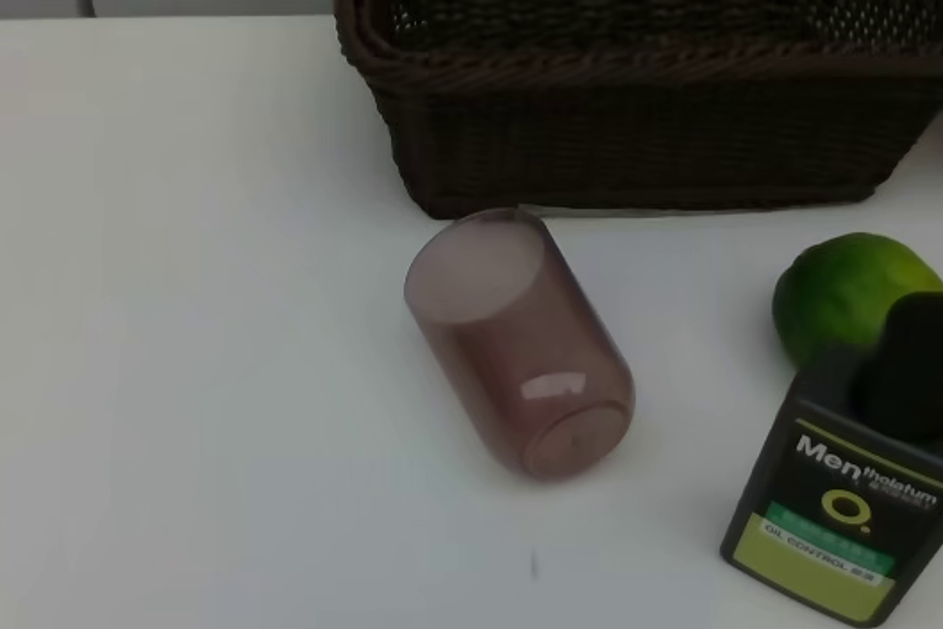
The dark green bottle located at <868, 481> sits 13 in from the camera.
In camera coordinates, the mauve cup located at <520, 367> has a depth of 16 in.
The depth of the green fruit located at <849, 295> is 17 in.
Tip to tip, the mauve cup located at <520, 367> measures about 4 in.
